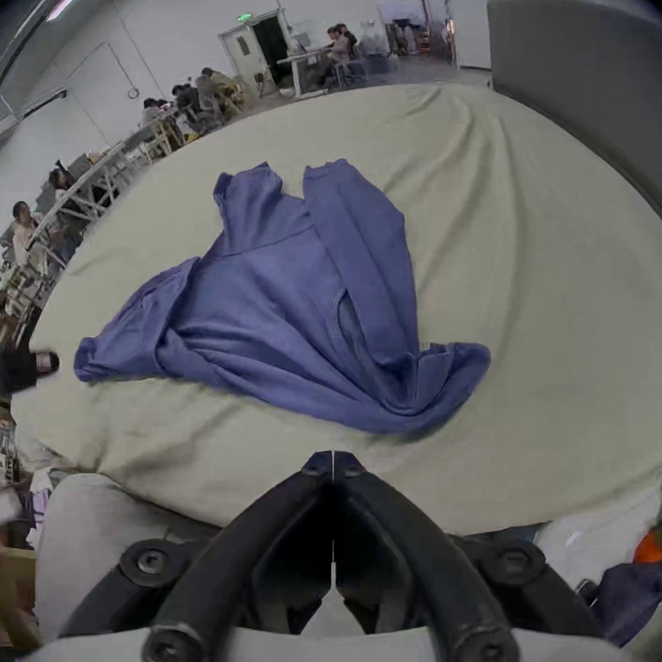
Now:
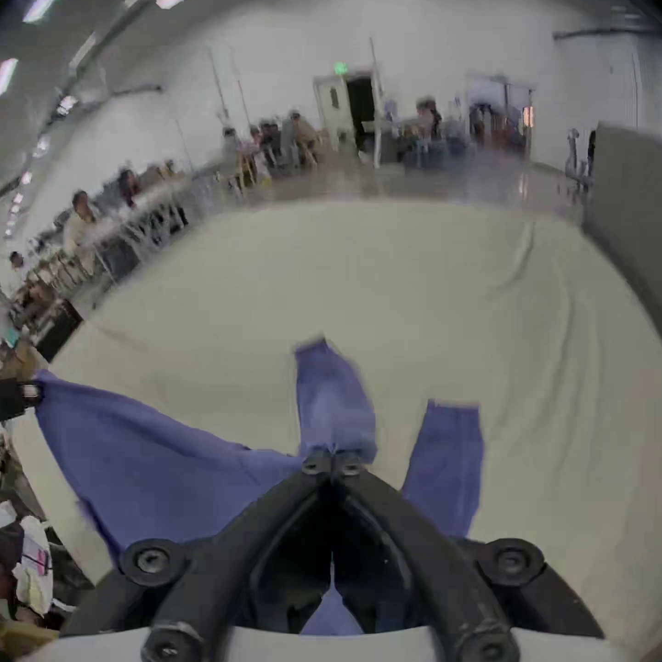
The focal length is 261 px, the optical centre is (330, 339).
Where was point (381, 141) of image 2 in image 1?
[298, 72]
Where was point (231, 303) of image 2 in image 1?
[181, 192]
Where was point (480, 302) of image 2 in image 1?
[387, 125]
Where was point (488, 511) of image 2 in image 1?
[423, 213]
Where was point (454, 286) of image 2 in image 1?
[363, 123]
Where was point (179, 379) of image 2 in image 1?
[147, 248]
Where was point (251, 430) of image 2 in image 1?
[210, 238]
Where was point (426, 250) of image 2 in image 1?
[339, 114]
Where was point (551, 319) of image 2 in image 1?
[453, 125]
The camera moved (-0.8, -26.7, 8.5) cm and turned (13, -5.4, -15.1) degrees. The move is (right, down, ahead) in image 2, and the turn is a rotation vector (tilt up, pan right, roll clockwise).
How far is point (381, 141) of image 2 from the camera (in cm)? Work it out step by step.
In image 1: (298, 72)
Lens distortion: too large to triangulate
Depth ~ 316.7 cm
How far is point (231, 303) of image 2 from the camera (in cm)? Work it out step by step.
In image 1: (181, 192)
Lens distortion: too large to triangulate
Depth ~ 62.2 cm
